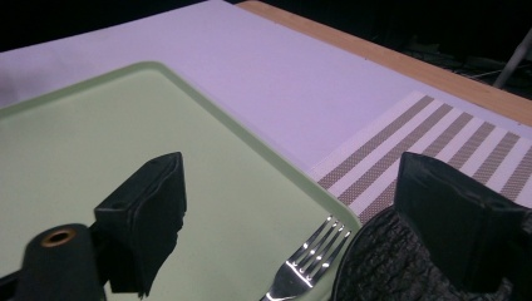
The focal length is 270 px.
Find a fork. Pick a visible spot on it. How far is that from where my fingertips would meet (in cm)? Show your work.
Where the fingertips would meet: at (287, 166), depth ≈ 11.2 cm
Fork: at (300, 272), depth ≈ 18.7 cm
Forward = object depth − fingertip depth = 18.7 − 11.2 = 7.5 cm
Right of the fingertips ≈ 1.5 cm
Down from the fingertips ≈ 7.8 cm
Total distance = √(forward² + right² + down²) = √(7.5² + 1.5² + 7.8²) = 10.9 cm
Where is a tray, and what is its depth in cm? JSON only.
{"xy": [83, 133], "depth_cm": 29.4}
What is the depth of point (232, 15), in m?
0.550
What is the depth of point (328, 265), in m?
0.188
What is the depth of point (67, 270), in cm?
5.0
